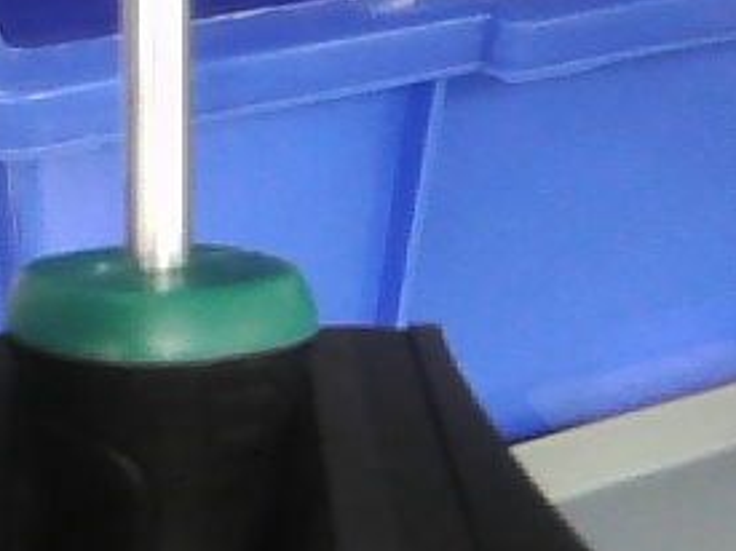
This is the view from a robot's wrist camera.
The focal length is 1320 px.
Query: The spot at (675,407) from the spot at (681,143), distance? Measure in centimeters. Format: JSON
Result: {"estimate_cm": 9.4}
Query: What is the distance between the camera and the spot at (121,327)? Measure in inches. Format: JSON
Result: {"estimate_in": 4.0}
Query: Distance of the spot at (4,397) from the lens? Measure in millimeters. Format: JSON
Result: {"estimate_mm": 101}
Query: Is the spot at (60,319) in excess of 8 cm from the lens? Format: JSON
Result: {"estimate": true}
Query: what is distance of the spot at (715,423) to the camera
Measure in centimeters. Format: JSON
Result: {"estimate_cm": 42.1}
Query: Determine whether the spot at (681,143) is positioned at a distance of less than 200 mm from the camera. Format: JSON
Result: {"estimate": false}
